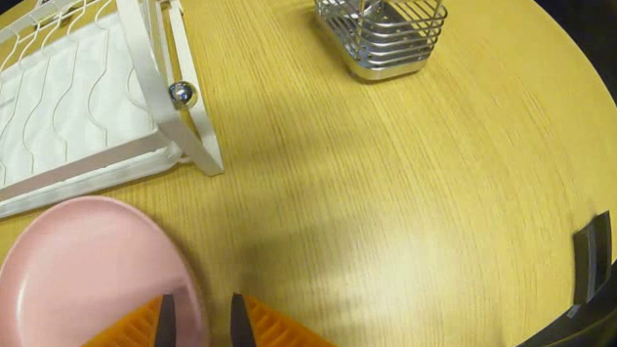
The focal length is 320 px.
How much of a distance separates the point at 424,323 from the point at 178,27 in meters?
0.354

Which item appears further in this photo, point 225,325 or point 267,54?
point 267,54

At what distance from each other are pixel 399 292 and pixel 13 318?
0.290 metres

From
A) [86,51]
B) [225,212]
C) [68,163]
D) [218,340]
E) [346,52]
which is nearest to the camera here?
[68,163]

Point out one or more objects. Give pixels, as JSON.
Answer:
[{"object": "basket", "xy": [378, 6]}]

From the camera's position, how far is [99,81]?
0.827 ft

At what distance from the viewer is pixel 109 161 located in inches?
6.13

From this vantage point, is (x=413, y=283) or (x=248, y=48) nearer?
(x=413, y=283)

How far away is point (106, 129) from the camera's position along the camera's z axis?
0.230 m

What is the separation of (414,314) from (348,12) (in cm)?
24.6

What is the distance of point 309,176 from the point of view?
218 millimetres

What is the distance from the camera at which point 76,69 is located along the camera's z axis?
0.259 m

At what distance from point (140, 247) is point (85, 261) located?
0.051 metres

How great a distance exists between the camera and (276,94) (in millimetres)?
247

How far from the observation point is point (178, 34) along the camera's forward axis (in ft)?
0.881

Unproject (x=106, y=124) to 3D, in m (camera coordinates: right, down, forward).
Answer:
(-0.170, -0.050, 0.232)

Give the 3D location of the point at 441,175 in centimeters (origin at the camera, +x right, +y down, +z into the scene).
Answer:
(9.6, 0.1, 21.4)

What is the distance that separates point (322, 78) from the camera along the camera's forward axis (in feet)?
0.829
